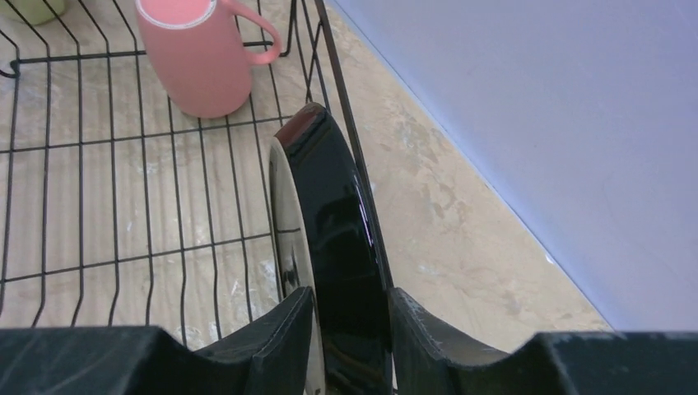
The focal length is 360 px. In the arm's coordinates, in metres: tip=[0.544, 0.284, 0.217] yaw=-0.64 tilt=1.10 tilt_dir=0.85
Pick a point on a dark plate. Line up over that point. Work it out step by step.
Dark plate: at (337, 215)
Where the gripper would land: (349, 290)
Error right in the image ≈ -0.008 m
Error up in the image ≈ 0.023 m
Image right, in the arm's axes = (cos(yaw), sin(yaw)) = (cos(-0.64), sin(-0.64)) = (0.802, -0.597)
Image up, in the arm's axes = (-sin(yaw), cos(yaw)) = (0.597, 0.802)
Move = error right · image right + error up · image up = -0.008 · (0.802, -0.597) + 0.023 · (0.597, 0.802) = (0.007, 0.023) m
New position = tip + move = (0.544, 0.284) + (0.007, 0.023) = (0.551, 0.307) m
Distance to move = √(0.007² + 0.023²) = 0.024 m
Already lined up (within 0.02 m)? 0.024 ≥ 0.02, so no
